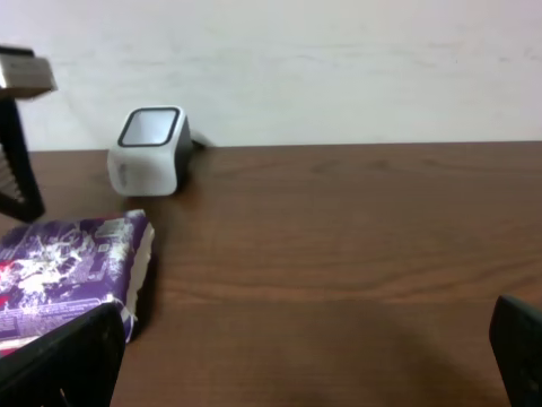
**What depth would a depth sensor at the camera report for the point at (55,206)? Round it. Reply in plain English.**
Roughly 50 centimeters from the viewpoint.

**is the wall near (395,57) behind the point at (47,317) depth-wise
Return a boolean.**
true

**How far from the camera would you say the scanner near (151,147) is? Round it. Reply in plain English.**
It's roughly 47 centimeters from the lens.

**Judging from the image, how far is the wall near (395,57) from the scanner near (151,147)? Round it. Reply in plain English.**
That's roughly 36 centimeters.

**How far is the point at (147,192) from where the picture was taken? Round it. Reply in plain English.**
Roughly 49 centimeters.

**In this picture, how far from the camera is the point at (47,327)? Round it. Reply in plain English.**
Somewhere near 26 centimeters.

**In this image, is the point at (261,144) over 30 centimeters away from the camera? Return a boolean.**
true

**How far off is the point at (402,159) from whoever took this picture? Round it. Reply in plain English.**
53 centimeters.

